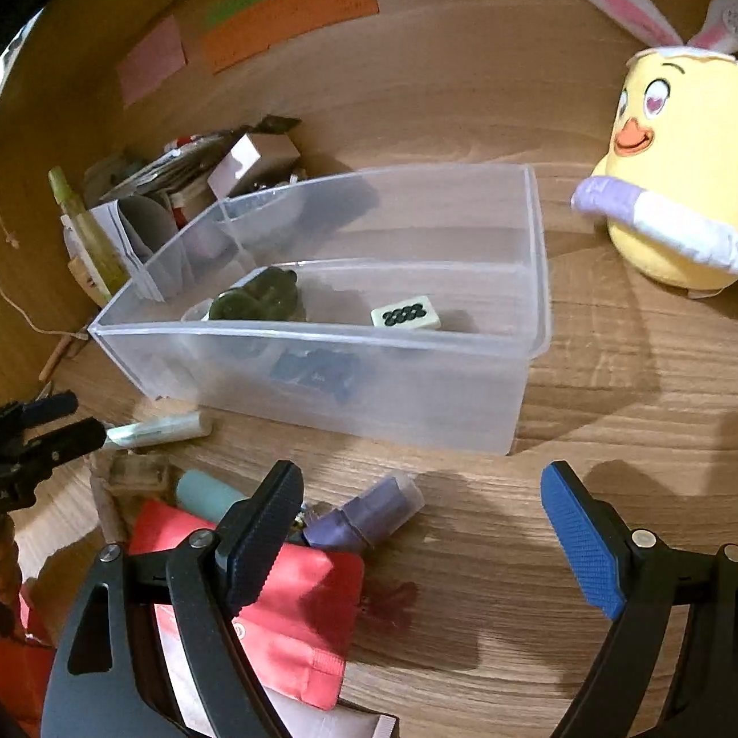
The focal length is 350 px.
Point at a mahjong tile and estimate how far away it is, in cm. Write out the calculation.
Position in the image: (406, 312)
Endpoints: (370, 313), (435, 311)
Apparent size = sqrt((435 - 370)^2 + (313 - 311)^2) = 65 px
True size: about 3.7 cm
Depth = focal length * true size / apparent size = 350 * 3.7 / 65 = 19.9 cm
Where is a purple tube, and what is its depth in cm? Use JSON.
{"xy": [370, 513], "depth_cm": 12.2}
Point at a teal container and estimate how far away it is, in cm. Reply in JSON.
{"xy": [205, 496], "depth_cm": 14.1}
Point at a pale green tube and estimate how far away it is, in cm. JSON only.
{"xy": [158, 429], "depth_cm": 17.1}
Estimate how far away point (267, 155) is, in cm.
26.4
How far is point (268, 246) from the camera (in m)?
0.276
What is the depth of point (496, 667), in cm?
9.3
